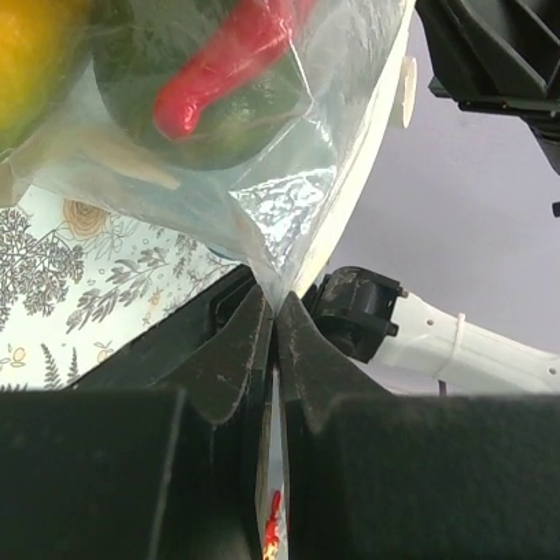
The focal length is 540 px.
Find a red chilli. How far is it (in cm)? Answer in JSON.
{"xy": [257, 32], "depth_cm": 12.1}
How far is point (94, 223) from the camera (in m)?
0.319
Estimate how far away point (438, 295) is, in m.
0.817
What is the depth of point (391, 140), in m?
0.775
